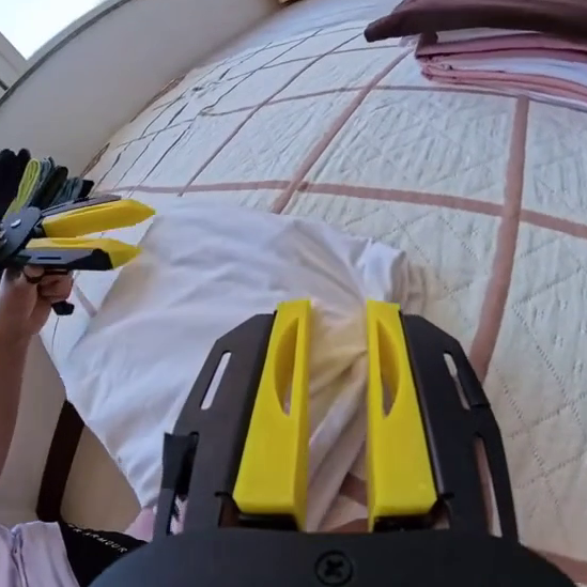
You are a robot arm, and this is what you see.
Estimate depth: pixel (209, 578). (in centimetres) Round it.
4 cm.
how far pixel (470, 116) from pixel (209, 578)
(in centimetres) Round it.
34 cm.
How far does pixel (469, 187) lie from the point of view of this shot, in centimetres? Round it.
18 cm.
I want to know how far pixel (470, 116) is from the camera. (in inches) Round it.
9 in.
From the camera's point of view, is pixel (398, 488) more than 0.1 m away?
No.
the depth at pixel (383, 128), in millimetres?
264 mm.
